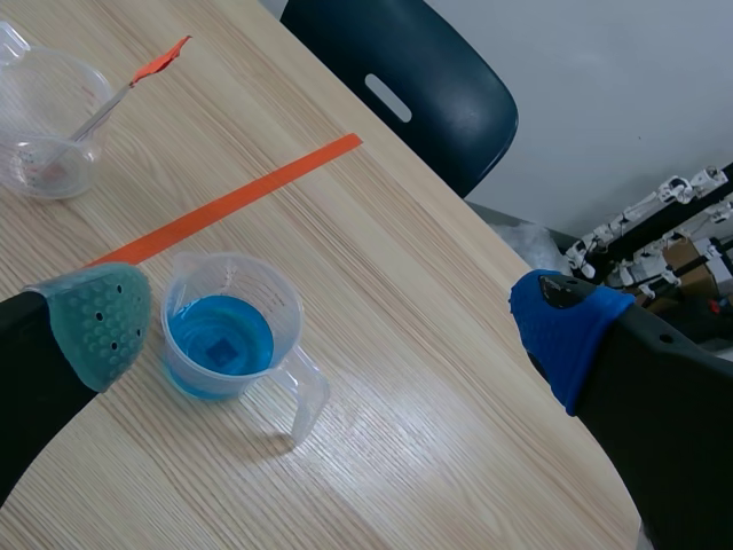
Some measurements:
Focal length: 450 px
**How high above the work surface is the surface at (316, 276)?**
Approximately 0.000 metres

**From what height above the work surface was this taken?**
Approximately 0.373 metres

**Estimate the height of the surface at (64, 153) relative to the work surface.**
Approximately 0.068 metres

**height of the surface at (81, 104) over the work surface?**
Approximately 0.056 metres

